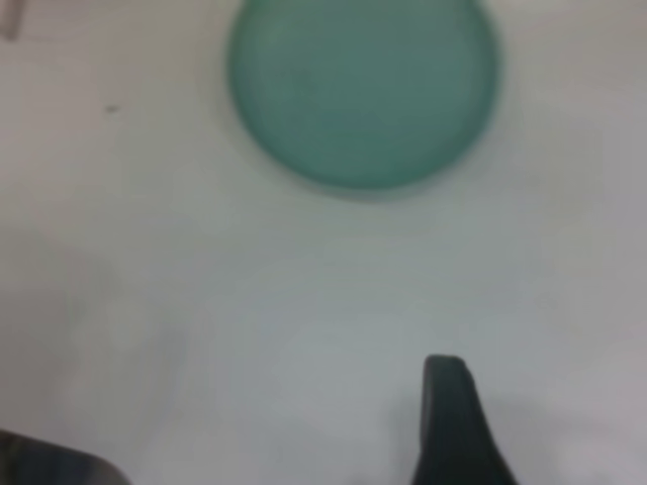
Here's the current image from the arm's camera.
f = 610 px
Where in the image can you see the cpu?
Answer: not found
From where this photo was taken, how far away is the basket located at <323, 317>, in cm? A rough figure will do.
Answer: not in the image
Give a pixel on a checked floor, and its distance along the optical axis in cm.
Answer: not in frame
